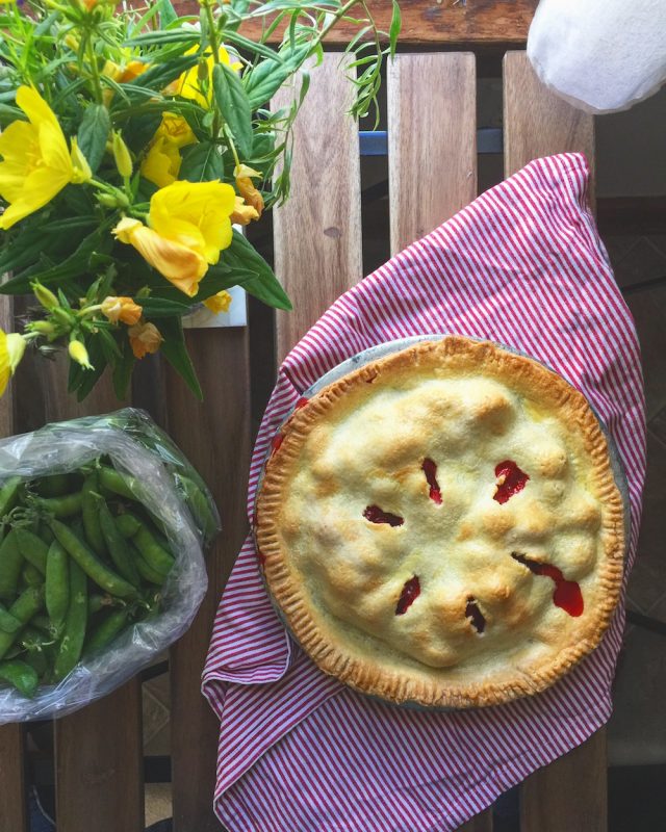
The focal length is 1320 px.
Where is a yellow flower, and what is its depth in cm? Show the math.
Pixel: (183, 231)
Opposite edges: (149, 262), (230, 186)
Size in pixels = sqrt((230 - 149)^2 + (262 - 186)^2) = 111 px
Actual size ≈ 5.4 cm
Distance = focal length * actual size / size in pixels = 1320 * 5.4 / 111 = 64.2 cm
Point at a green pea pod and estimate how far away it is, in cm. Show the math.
Pixel: (72, 623)
Opposite edges: (63, 677), (80, 567)
Size in pixels = sqrt((80 - 63)^2 + (677 - 567)^2) = 111 px
Actual size ≈ 7.3 cm
Distance = focal length * actual size / size in pixels = 1320 * 7.3 / 111 = 86.8 cm
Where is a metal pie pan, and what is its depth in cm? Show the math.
Pixel: (396, 348)
Opposite edges: (253, 529), (590, 405)
Size in pixels = sqrt((590 - 253)^2 + (529 - 405)^2) = 359 px
Actual size ≈ 24.6 cm
Distance = focal length * actual size / size in pixels = 1320 * 24.6 / 359 = 90.5 cm
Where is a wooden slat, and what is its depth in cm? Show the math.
Pixel: (319, 205)
Opposite edges: (280, 359), (334, 53)
Size in pixels = sqrt((334 - 280)^2 + (359 - 53)^2) = 311 px
Actual size ≈ 22.4 cm
Distance = focal length * actual size / size in pixels = 1320 * 22.4 / 311 = 95.1 cm
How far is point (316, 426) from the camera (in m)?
0.883
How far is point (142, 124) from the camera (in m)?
0.700
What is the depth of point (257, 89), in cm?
73.5
